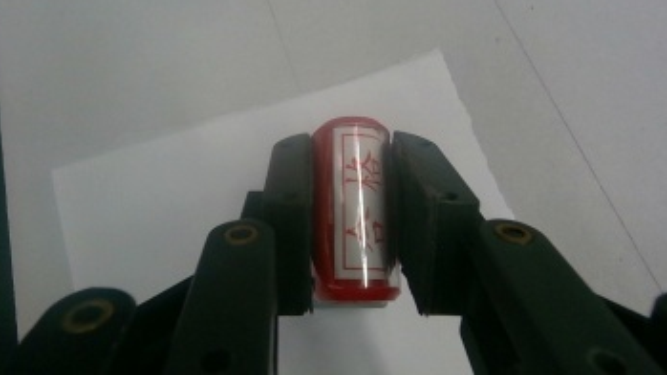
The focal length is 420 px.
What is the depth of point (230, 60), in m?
0.159
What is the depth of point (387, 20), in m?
0.169
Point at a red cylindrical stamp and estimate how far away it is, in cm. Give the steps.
Position in the image: (352, 259)
Endpoints: (347, 117), (358, 302)
Apparent size = sqrt((358 - 347)**2 + (302 - 117)**2) = 185 px
Real size ~ 4.1 cm
Distance = focal length * real size / apparent size = 420 * 4.1 / 185 = 9.3 cm
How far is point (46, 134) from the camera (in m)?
0.146
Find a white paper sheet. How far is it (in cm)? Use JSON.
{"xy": [144, 198], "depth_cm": 14.0}
